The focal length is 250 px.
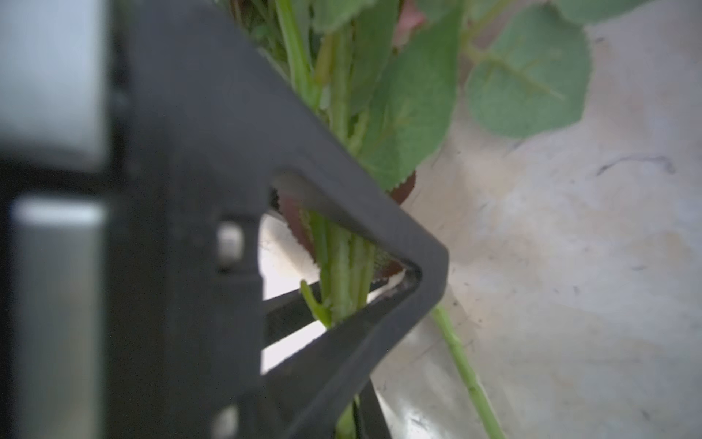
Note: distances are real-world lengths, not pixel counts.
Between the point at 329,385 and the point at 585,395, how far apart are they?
0.086 meters

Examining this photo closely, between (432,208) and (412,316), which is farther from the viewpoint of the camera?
(432,208)

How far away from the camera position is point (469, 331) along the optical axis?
0.089 metres

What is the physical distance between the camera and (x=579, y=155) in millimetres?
75

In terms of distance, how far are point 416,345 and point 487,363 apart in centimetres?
2.4

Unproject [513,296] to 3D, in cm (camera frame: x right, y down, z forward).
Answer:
(5.7, 2.2, 8.4)

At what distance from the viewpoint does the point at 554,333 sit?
0.080m

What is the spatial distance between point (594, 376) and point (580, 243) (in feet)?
0.127

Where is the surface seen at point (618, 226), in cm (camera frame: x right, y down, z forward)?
(8.0, 0.0, 7.2)

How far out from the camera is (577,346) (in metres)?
0.077

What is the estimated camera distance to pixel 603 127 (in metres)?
0.072

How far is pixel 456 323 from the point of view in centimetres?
9.1

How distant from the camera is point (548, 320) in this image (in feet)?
0.263

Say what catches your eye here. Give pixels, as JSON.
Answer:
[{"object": "bouquets", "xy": [342, 266]}]

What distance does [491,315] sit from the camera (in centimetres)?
8.7

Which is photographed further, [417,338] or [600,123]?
[417,338]
